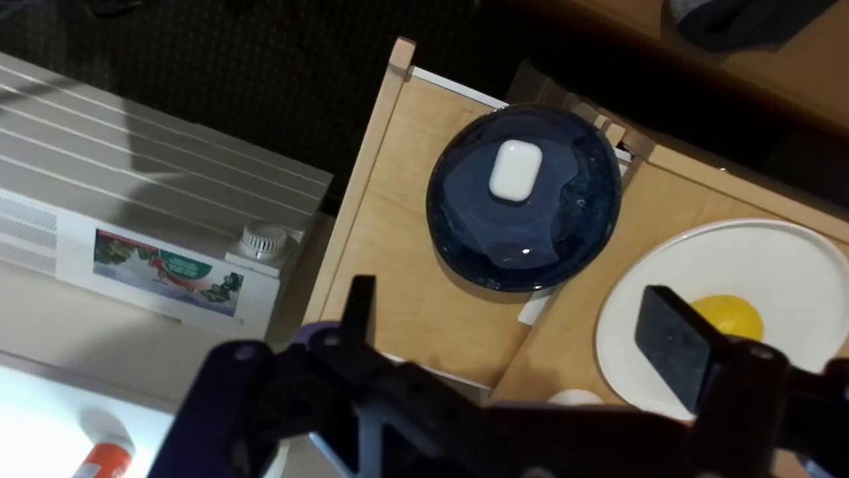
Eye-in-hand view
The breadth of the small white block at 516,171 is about 45 millimetres.
